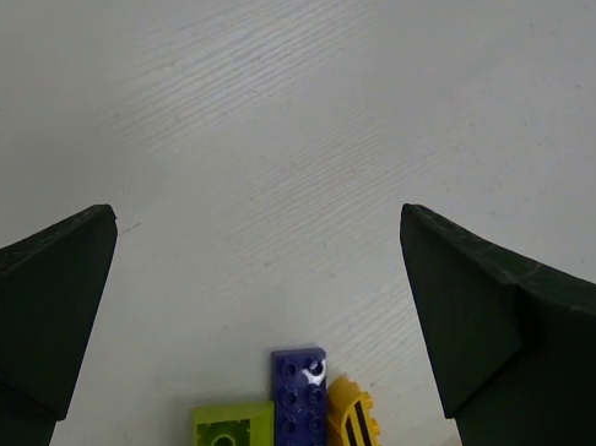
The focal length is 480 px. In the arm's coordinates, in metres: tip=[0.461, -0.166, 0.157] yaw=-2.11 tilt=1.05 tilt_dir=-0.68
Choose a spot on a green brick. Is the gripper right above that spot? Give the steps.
Green brick: pixel (233, 425)
Going straight down, the gripper lands at: (208, 222)
Error right in the image ≈ 0.014 m
Error up in the image ≈ -0.111 m
Image right, in the arm's axes = (cos(yaw), sin(yaw)) = (cos(-2.11), sin(-2.11)) = (-0.513, -0.858)
Image up, in the arm's axes = (-sin(yaw), cos(yaw)) = (0.858, -0.513)
Move = error right × image right + error up × image up = 0.014 × (-0.513, -0.858) + (-0.111) × (0.858, -0.513) = (-0.102, 0.045) m
Goal = tip + move = (0.461, -0.166) + (-0.102, 0.045) = (0.359, -0.121) m
Length of the move = √((-0.102)² + 0.045²) = 0.111 m
Lined up (within 0.02 m)? 0.111 ≥ 0.02, so no
